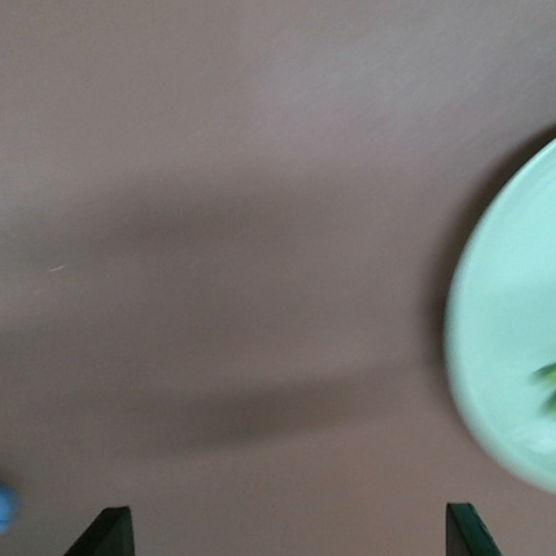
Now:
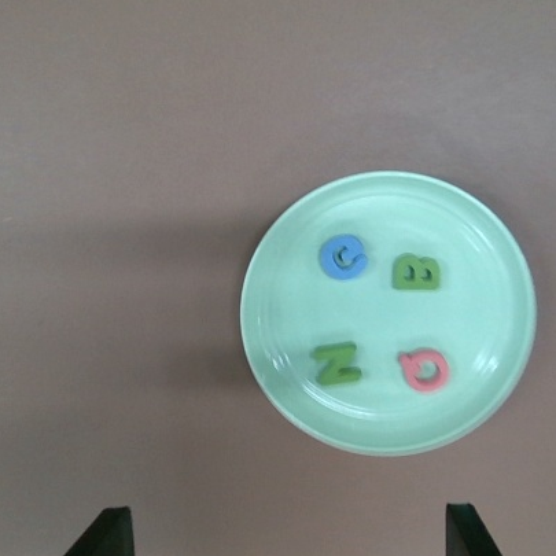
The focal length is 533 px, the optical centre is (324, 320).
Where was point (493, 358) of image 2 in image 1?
out of view
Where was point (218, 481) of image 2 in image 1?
out of view
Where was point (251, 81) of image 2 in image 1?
out of view
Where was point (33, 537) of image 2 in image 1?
out of view
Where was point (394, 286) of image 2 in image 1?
out of view
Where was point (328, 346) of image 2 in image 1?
out of view
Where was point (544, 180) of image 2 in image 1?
out of view
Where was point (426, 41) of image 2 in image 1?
out of view
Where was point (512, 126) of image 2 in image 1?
out of view
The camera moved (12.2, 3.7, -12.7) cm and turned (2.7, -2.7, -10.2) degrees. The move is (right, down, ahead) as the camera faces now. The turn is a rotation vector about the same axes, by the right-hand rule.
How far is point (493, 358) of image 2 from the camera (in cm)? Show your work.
In image 1: out of view, so can't triangulate
Depth by eye ≈ 37.3 cm
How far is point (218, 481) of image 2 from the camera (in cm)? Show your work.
In image 1: out of view, so can't triangulate
Depth by eye ≈ 42.8 cm
